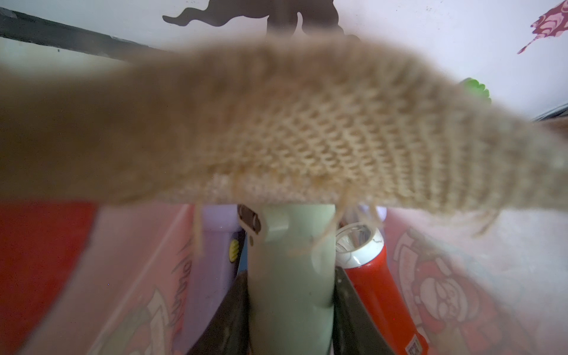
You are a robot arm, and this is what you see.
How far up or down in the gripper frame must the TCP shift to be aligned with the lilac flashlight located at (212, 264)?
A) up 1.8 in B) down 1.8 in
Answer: B) down 1.8 in
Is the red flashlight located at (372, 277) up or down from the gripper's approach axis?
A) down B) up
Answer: A) down
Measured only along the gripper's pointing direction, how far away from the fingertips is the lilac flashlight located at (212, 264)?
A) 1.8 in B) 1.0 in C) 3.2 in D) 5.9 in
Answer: A) 1.8 in
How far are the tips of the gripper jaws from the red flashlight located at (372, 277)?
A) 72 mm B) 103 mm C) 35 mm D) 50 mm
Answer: B) 103 mm
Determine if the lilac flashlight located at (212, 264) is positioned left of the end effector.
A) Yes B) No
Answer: A) Yes
